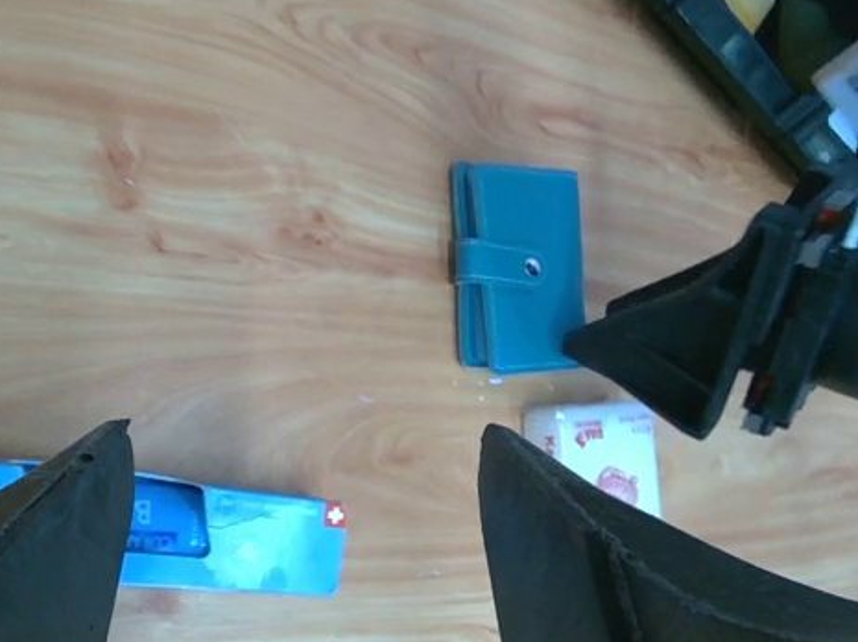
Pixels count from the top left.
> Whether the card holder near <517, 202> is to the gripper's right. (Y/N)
Y.
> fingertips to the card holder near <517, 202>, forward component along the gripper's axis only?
22.6 centimeters.
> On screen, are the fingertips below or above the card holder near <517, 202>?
Below.
